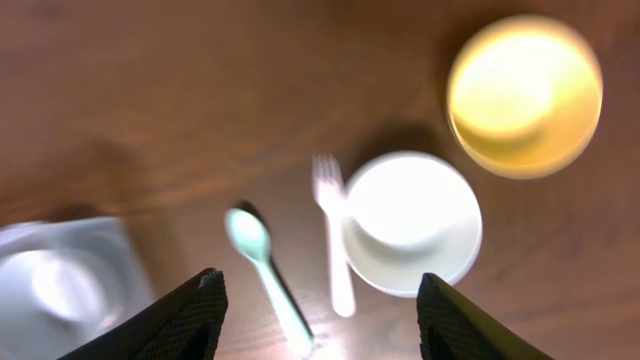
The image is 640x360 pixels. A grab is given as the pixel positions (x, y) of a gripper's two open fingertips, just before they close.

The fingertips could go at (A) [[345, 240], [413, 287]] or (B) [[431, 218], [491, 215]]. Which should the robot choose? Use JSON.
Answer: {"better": "B", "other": "off_balance"}

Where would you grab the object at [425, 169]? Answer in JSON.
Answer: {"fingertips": [[407, 299], [412, 247]]}

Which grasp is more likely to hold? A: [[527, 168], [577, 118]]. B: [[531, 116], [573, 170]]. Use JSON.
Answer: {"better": "B", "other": "too_narrow"}

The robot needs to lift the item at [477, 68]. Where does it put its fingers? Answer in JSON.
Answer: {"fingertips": [[517, 79], [527, 23]]}

